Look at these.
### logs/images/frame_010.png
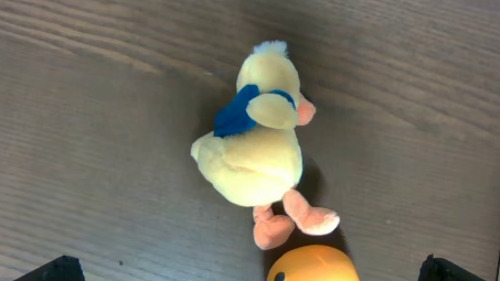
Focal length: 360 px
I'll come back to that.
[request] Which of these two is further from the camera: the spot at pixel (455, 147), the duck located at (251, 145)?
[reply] the spot at pixel (455, 147)
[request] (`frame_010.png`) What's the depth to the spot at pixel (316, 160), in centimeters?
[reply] 29.8 centimeters
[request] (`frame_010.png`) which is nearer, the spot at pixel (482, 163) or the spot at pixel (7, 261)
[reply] the spot at pixel (7, 261)
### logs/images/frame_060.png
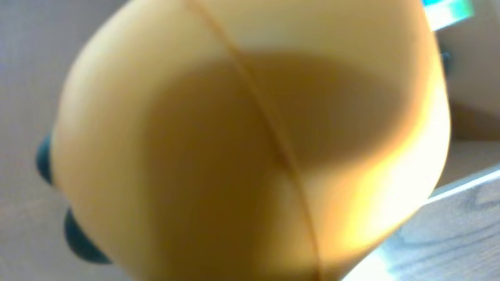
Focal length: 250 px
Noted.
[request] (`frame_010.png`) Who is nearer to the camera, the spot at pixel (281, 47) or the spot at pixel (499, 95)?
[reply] the spot at pixel (281, 47)
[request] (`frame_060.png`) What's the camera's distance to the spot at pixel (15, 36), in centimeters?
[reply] 29.1 centimeters
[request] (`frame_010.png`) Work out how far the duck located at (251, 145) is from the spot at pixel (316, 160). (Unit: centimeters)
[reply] 8.6 centimeters
